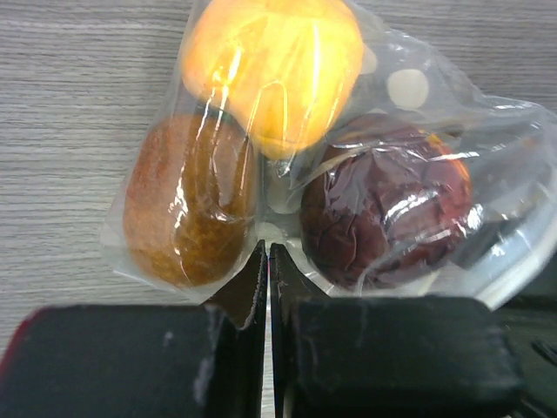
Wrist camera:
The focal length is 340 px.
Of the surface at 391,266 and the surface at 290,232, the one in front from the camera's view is the surface at 391,266.
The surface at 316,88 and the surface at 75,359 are 0.10m apart.
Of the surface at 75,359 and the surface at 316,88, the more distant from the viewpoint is the surface at 316,88.
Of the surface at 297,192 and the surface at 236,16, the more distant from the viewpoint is the surface at 297,192.
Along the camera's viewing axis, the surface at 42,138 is 0.15m out.
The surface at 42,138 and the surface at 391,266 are 0.15m apart.
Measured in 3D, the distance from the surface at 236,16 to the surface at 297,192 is 0.07m.
